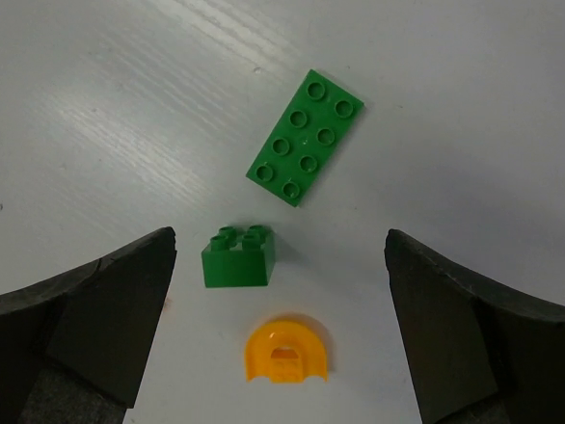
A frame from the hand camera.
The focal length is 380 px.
- On screen, must the orange arch move down or up to reach the flat green plate at (306, 139)?
= up
- Is the small green brick at (238, 257) farther than 60 mm from the gripper's fingertips by straight-line distance?
= no
